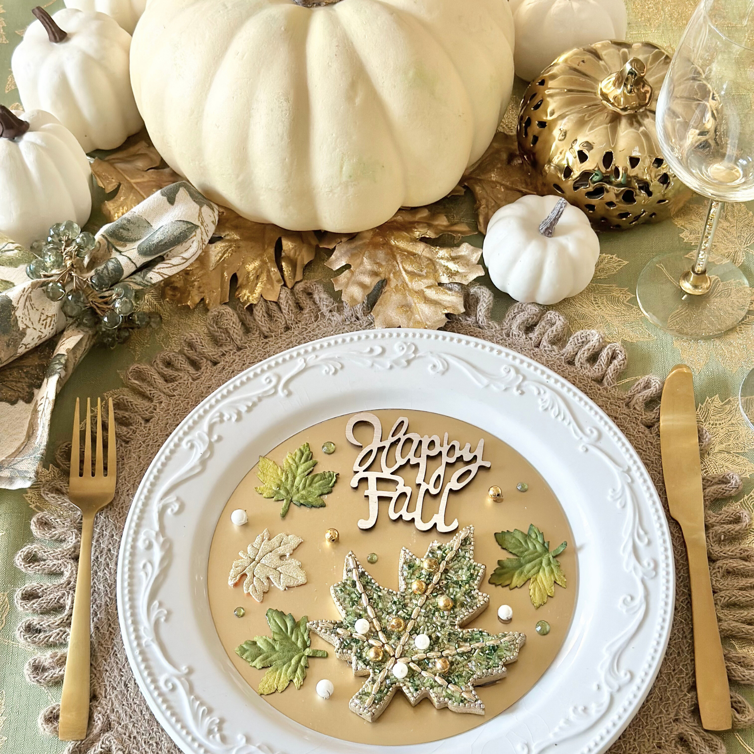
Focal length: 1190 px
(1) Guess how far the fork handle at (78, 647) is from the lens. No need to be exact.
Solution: 0.67 m
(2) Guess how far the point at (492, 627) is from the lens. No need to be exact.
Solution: 0.68 m
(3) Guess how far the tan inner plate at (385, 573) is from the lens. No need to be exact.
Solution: 0.71 m
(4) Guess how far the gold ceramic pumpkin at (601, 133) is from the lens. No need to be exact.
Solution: 0.81 m
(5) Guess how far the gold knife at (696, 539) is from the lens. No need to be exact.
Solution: 0.70 m
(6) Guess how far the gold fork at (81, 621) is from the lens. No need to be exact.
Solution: 0.68 m
